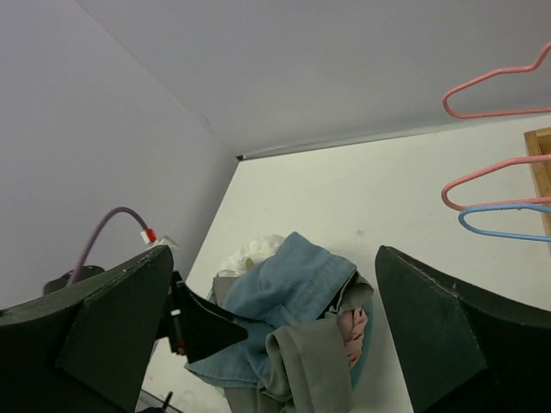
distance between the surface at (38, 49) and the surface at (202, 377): 77.8 centimetres
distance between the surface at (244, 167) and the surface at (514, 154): 72.0 centimetres
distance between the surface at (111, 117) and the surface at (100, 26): 22.8 centimetres
